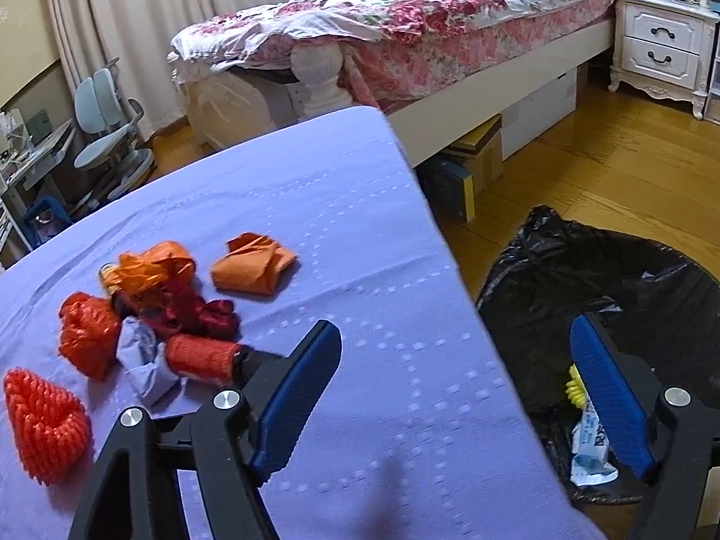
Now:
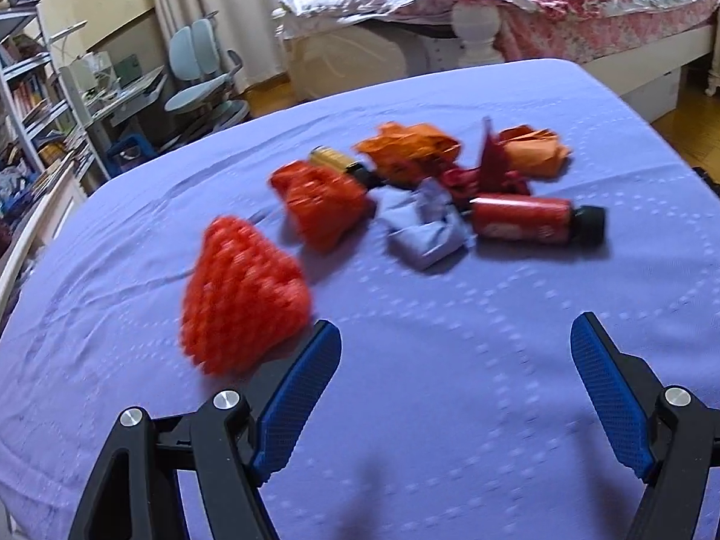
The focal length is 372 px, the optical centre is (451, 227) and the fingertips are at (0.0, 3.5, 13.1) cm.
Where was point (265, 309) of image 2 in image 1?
[44, 446]
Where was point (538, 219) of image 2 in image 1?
[208, 371]
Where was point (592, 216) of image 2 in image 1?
[250, 366]
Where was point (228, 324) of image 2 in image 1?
[32, 454]
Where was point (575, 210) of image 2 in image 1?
[240, 357]
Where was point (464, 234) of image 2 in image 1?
[170, 376]
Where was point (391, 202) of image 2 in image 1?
[124, 341]
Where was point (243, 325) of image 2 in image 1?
[38, 456]
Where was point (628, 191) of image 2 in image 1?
[340, 312]
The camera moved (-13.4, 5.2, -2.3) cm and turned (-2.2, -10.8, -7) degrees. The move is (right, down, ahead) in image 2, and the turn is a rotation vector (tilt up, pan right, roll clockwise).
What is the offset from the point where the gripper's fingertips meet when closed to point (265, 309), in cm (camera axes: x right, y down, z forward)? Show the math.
Match in image 1: (44, 446)
Lens distortion: too large to triangulate
Depth ≈ 13.8 cm
Right of the camera ≈ -7.7 cm
Down from the camera ≈ 3.4 cm
From the fingertips = (right, down, depth) − fingertips = (-7.7, 3.4, 13.8) − (0.0, 3.5, 13.1) = (-7.7, -0.1, 0.7) cm
Is that point where the fingertips would close? no
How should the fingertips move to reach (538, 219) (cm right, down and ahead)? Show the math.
Match in image 1: (208, 371)
Lens distortion: too large to triangulate
Depth ≈ 18.0 cm
Right of the camera = (x − centre x) × depth ÷ focal length = (538 − 451) × 18.0 ÷ 372 = 4.2 cm
Down from the camera = (y − centre y) × depth ÷ focal length = (219 − 227) × 18.0 ÷ 372 = -0.4 cm
From the fingertips = (right, down, depth) − fingertips = (4.2, -0.4, 18.0) − (0.0, 3.5, 13.1) = (4.2, -3.9, 4.9) cm
Is that point where the fingertips would close? no
